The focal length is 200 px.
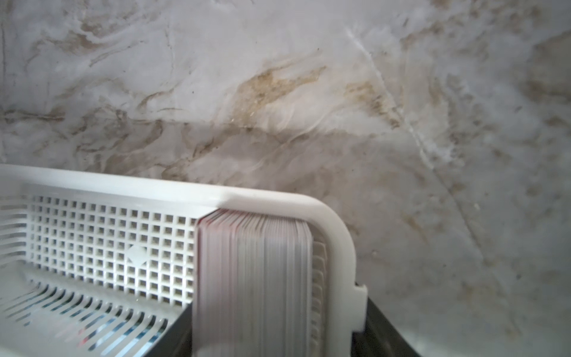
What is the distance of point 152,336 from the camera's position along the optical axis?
128 mm

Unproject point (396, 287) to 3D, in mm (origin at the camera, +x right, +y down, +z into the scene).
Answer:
(61, 54, 105)

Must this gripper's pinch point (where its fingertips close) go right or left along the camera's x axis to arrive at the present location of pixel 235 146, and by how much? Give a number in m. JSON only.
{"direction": "left", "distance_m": 0.029}

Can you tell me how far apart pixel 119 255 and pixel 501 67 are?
252 millimetres

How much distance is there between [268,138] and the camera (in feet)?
0.41

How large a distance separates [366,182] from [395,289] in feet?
0.18

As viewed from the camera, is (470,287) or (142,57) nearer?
(470,287)

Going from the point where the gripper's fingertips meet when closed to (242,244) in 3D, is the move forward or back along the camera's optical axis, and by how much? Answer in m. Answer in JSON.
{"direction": "back", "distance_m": 0.034}

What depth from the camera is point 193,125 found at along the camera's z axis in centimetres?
13.7

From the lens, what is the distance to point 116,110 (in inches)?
6.03

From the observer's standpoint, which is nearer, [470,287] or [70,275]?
[470,287]

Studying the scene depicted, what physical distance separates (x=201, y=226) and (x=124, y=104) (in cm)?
14.5

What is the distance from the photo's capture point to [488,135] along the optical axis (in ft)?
0.32

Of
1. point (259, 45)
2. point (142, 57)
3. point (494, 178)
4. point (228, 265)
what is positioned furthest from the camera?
point (142, 57)

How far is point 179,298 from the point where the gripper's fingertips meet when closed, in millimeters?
79

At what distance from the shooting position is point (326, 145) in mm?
116

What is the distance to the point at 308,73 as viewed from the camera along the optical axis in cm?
12.0

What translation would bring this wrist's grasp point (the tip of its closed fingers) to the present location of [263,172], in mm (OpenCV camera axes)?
(-10, -53, 30)

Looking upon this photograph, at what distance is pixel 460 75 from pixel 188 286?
0.632ft

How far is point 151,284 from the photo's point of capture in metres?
0.14

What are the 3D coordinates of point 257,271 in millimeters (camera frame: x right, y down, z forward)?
(-7, 26, 59)

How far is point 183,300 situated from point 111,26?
20.1 cm

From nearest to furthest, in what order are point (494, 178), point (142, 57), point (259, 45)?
point (494, 178) < point (259, 45) < point (142, 57)

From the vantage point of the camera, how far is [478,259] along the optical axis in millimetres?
98

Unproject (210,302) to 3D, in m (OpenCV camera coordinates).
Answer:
(-0.022, 0.036, 0.061)

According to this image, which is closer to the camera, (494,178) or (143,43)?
(494,178)

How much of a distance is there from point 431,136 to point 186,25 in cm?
17.0
